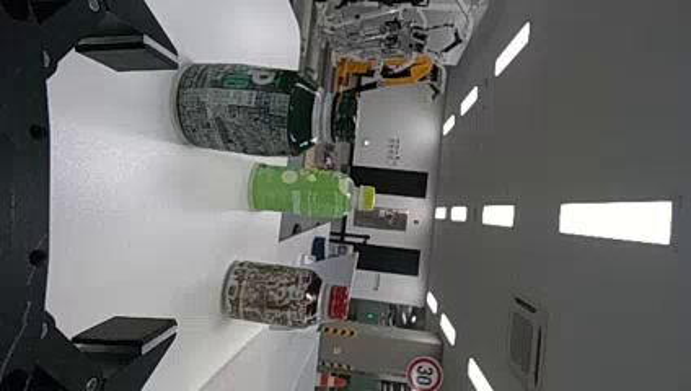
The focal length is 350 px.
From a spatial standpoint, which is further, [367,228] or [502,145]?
[367,228]

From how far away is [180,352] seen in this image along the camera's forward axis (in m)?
0.306

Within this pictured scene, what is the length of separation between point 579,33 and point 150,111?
3.881m

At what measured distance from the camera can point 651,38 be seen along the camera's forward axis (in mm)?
2288

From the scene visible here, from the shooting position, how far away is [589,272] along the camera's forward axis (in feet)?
8.680

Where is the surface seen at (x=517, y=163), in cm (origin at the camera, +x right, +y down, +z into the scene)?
(201.4, -35.3, 413.7)

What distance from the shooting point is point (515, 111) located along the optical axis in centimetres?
430.9

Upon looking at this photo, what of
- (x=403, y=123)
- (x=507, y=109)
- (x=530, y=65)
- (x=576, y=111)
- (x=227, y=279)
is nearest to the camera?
(x=227, y=279)

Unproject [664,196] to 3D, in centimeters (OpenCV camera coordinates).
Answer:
(187.6, 1.6, 206.3)

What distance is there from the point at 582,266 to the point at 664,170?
96.9 cm

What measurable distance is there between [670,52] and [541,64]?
172.7cm

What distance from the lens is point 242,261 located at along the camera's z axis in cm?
40.2

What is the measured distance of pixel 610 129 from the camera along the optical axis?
259.2cm

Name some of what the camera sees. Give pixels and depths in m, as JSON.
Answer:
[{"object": "grey ceiling", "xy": [571, 123], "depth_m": 3.109}, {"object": "pale wall", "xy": [416, 123], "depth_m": 7.945}]

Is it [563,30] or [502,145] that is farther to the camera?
[502,145]

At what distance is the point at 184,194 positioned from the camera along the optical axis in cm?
28.3

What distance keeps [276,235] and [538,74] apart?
4.172m

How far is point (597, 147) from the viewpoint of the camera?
2726mm
